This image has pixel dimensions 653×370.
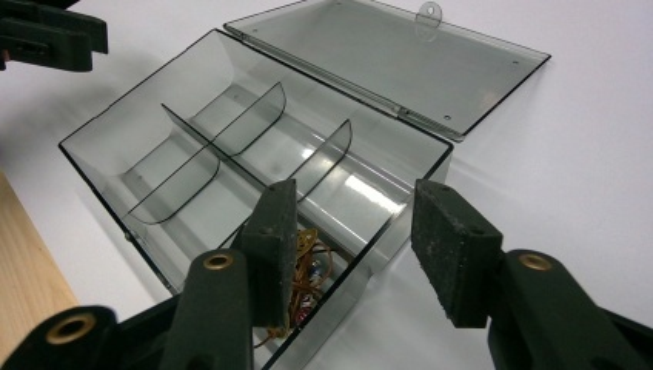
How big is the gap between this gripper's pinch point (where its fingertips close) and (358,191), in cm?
7.9

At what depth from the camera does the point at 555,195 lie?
170mm

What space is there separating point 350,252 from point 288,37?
197 mm

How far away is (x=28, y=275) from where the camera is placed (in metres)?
0.231

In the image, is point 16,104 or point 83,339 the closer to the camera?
point 83,339

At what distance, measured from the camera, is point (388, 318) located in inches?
6.08

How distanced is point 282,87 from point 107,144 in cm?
11.8

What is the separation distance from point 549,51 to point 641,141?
0.267 feet

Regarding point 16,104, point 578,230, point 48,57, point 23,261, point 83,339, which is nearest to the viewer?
point 83,339

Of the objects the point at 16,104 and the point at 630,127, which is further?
the point at 16,104

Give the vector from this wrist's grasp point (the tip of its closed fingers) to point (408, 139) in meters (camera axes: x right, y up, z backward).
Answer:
(0.031, 0.028, -0.050)

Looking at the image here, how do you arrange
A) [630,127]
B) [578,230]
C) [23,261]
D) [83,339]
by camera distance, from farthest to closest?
1. [23,261]
2. [630,127]
3. [578,230]
4. [83,339]

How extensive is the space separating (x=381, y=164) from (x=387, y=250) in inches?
2.52

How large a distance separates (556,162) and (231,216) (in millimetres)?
183

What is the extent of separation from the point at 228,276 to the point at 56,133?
0.299 m

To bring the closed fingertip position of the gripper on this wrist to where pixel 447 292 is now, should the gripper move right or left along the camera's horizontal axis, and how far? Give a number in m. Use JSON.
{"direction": "right", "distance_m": 0.019}

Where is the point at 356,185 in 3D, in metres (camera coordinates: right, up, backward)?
(0.018, -0.001, -0.194)

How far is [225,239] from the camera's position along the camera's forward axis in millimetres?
190

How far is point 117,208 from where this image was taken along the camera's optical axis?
0.588 feet

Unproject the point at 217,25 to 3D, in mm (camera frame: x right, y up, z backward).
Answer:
(-102, 150, -314)

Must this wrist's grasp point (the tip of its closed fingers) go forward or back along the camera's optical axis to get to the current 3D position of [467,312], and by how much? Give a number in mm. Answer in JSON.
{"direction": "back", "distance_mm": 38}

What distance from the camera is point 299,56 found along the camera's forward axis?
26.6cm

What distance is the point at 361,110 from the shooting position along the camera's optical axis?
172mm

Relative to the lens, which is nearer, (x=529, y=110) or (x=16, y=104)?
(x=529, y=110)

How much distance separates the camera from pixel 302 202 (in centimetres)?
19.4

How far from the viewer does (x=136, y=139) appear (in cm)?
22.5

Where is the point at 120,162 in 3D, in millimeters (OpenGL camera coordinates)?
(-139, 15, -227)
